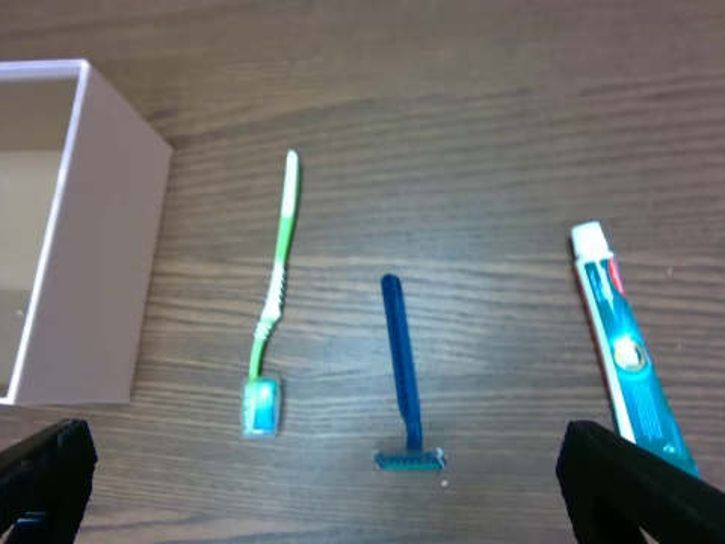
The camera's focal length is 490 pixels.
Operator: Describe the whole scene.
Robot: Several bathroom items lie spread out on a dark wood-grain surface, including a green and white toothbrush, a blue razor and a tube of toothpaste. Part of a pale, open box is visible at the left, and two black gripper fingers reach in at the lower corners.
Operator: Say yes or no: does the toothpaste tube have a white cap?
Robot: Yes, it does.
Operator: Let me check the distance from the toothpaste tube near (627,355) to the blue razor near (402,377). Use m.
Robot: roughly 0.122 m
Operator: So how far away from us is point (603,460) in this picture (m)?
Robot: roughly 0.084 m
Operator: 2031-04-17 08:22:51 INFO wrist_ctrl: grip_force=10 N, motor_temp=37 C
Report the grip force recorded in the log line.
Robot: 10 N
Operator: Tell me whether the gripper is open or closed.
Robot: The gripper is open.
